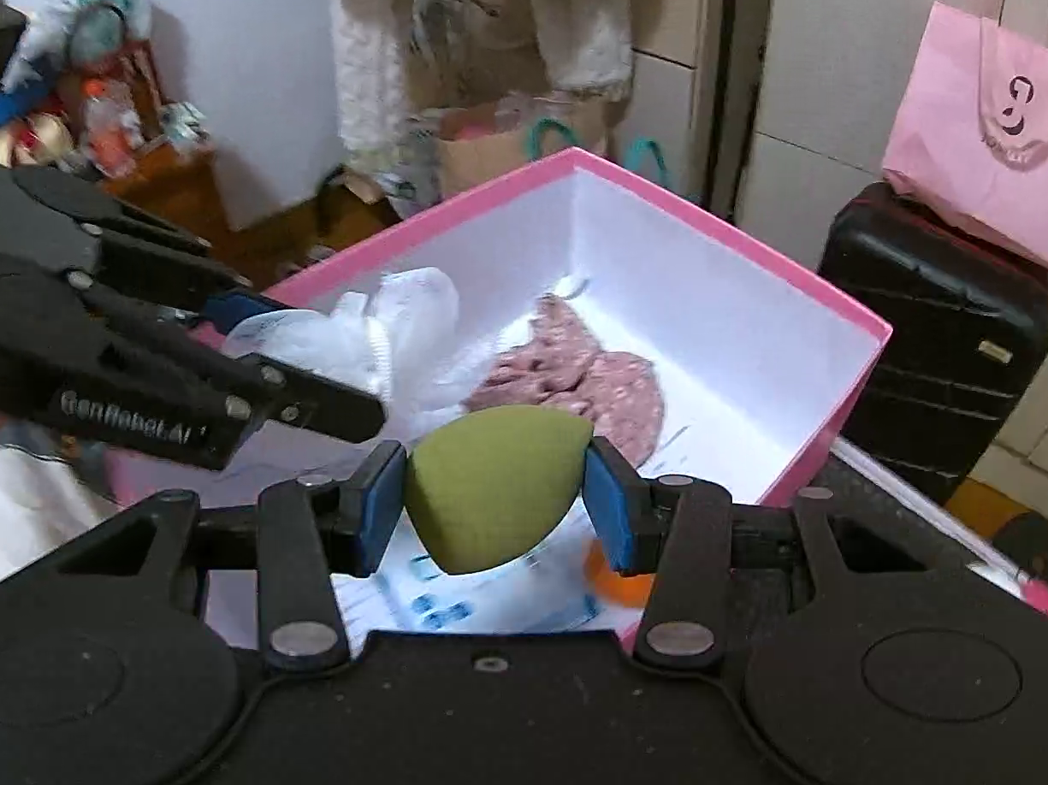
Say which is nearer to the lens: the green teardrop sponge at 492,481 or the black suitcase at 972,315. Return JSON.
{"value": "green teardrop sponge"}
open gripper how much for the green teardrop sponge at 492,481? (Unit: millimeters) Return JSON.
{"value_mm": 44}
How long would a straight line from the green teardrop sponge at 492,481 to the black suitcase at 972,315 be? (Unit: millimeters) Return JSON.
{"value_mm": 770}
